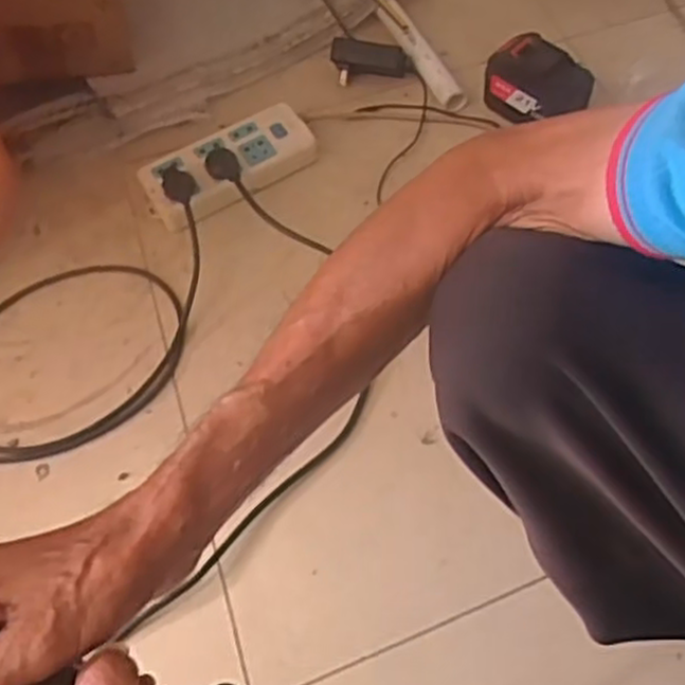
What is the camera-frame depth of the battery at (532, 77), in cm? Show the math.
Opposite edges: (483, 77), (594, 77)
Real size across the line of sight ≈ 12.6 cm
Size in the image = 594 − 483 = 111 px
Focal length ≈ 770 px
Depth = focal length × real size ÷ size in the image = 770 × 12.6 ÷ 111 = 87.4 cm
